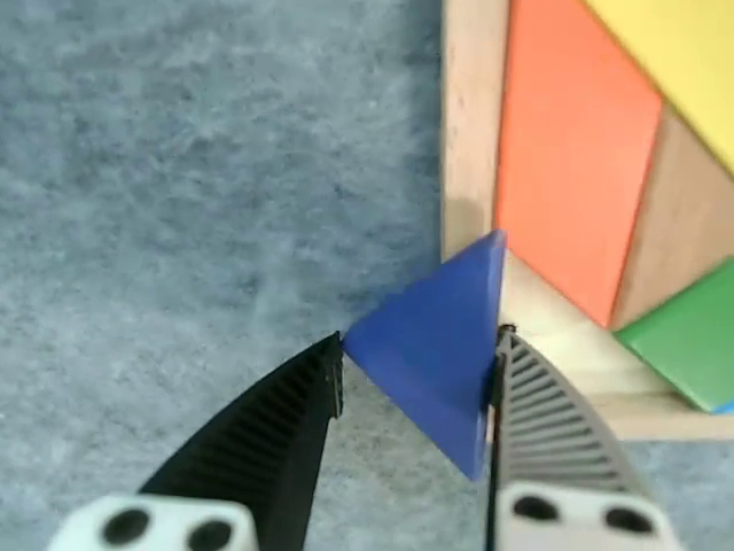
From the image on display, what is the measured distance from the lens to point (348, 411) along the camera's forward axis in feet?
0.459

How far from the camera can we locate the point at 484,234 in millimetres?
100

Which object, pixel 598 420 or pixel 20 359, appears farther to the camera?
pixel 20 359

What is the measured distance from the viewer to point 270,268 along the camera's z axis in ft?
0.378

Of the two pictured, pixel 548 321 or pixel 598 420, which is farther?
pixel 548 321

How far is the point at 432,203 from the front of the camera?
0.345 feet

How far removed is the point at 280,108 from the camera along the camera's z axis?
0.096m

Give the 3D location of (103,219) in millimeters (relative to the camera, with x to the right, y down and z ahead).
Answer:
(-56, -12, 110)

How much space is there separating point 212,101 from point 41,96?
0.032 metres

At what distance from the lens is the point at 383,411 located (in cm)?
13.9

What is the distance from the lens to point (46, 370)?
0.136 metres

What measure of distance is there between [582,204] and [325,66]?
0.172 feet

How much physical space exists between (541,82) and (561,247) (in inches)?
1.23

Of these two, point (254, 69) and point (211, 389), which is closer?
point (254, 69)

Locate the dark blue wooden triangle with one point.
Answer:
(437,369)

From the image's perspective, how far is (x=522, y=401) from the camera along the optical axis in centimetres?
9.7

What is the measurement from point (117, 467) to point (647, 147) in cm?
16.2

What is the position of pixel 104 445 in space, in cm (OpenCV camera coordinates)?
(-7.6, 4.9, 15.1)
